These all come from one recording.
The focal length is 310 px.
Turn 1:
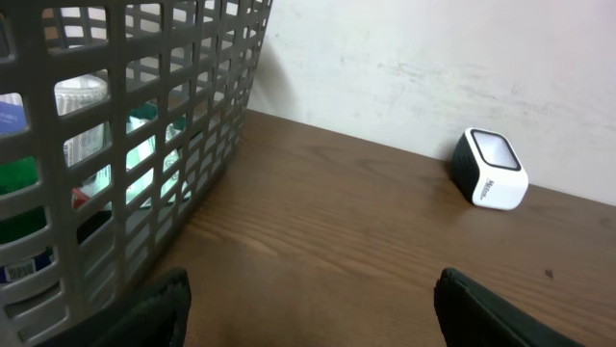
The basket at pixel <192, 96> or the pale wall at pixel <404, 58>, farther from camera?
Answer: pale wall
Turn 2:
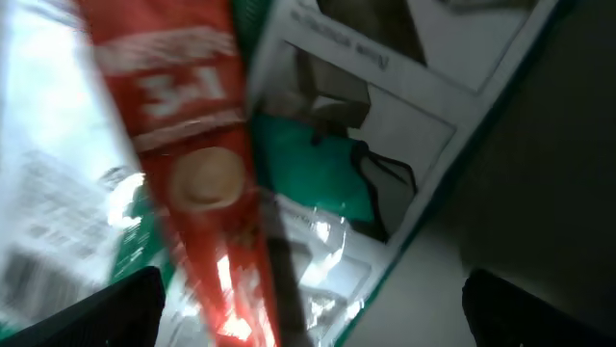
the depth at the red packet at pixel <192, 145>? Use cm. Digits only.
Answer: 7.9
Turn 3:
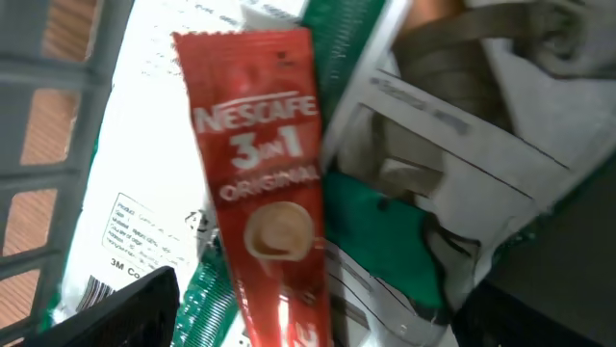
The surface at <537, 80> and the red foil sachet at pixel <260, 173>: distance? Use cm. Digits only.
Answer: 7.4
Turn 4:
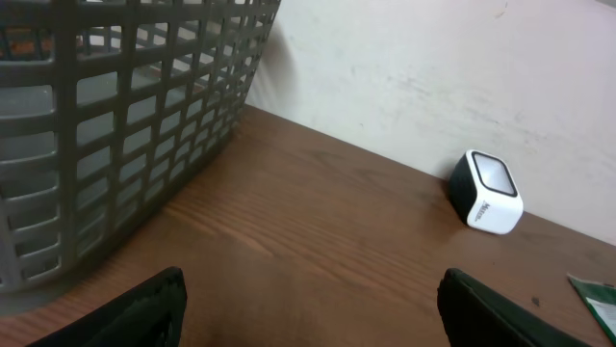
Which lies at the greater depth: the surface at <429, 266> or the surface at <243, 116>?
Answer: surface at <243, 116>
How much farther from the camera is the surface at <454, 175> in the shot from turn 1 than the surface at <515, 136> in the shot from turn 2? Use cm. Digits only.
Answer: 48.0
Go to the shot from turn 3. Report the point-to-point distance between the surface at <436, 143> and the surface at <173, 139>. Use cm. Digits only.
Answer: 8.2
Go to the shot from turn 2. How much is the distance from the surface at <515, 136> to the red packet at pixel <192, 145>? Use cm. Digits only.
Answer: 8.4
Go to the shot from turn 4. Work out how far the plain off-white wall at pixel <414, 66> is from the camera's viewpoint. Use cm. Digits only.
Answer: 54.5
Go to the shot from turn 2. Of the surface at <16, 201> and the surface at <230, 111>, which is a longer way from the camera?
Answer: surface at <16, 201>
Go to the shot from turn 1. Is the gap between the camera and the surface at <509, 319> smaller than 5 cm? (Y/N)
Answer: N
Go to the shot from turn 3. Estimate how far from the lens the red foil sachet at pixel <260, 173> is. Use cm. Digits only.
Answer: 8.4
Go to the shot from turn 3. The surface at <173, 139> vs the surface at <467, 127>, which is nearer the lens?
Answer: surface at <467, 127>
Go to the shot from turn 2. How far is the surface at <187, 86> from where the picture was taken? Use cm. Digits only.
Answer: 7.5
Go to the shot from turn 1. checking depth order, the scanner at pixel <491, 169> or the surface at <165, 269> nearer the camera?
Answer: surface at <165, 269>
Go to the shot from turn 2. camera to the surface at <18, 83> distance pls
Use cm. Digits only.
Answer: 9.0
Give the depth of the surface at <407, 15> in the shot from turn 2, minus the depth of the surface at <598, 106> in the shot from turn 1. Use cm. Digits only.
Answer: -46.2
